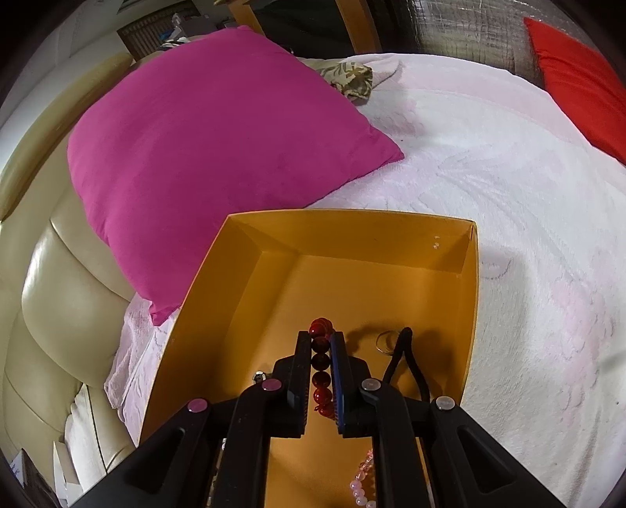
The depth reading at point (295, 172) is 0.229 metres.
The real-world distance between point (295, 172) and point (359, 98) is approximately 0.209 metres.
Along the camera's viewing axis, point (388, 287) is 0.179 metres out.
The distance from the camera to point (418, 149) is 0.280 metres.
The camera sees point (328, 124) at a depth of 0.231 metres.
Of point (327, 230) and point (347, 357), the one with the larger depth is point (327, 230).
